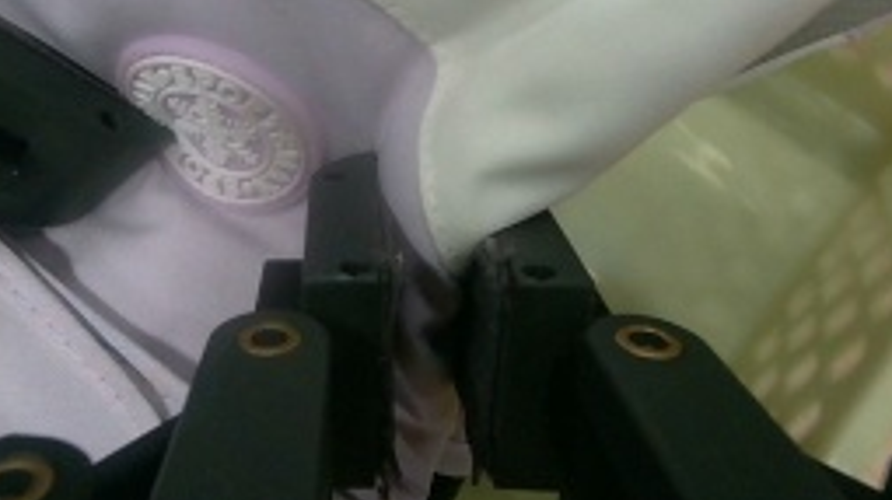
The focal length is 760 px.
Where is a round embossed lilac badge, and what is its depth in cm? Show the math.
Pixel: (243, 155)
Opposite edges: (144, 43), (295, 194)
Size in pixels = √((295 − 144)² + (194 − 43)²) = 214 px
True size ≈ 2.5 cm
Distance from the camera = focal length × true size ÷ size in pixels = 760 × 2.5 ÷ 214 = 8.9 cm
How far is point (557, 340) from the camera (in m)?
0.08
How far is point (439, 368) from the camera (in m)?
0.09
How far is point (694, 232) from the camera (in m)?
0.21
